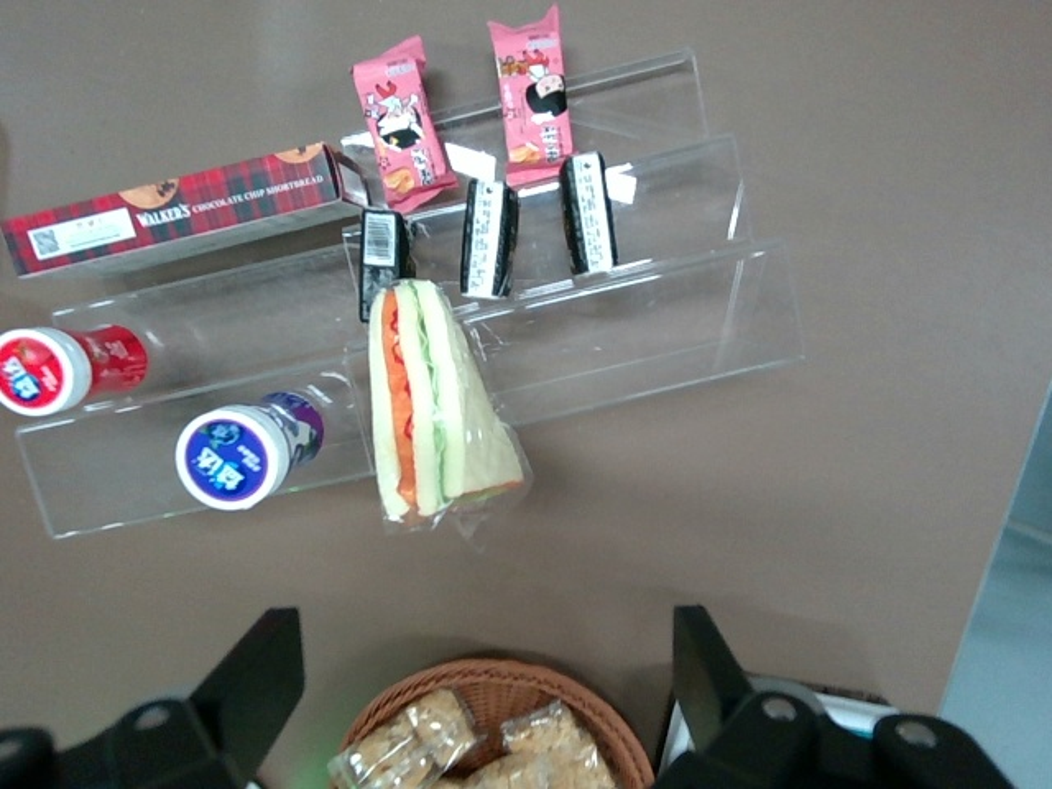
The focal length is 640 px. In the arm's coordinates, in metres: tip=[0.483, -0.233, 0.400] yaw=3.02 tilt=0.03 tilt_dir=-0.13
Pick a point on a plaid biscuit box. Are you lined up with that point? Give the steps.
Plaid biscuit box: pixel (166, 221)
Going straight down, the gripper lands at: (540, 397)
Offset right in the image ≈ -0.251 m
Offset up in the image ≈ 0.142 m
Image right, in the arm's axes = (cos(yaw), sin(yaw)) = (cos(3.02), sin(3.02)) = (-0.993, 0.121)
Image up, in the arm's axes = (-sin(yaw), cos(yaw)) = (-0.121, -0.993)
Move = offset right * image right + offset up * image up = -0.251 * (-0.993, 0.121) + 0.142 * (-0.121, -0.993) = (0.232, -0.171) m
Target = tip + move = (0.483, -0.233) + (0.232, -0.171) = (0.715, -0.404) m
Distance to move = sqrt(0.232^2 + (-0.171)^2) = 0.288 m
Lined up (within 0.02 m)? 0.288 >= 0.02, so no
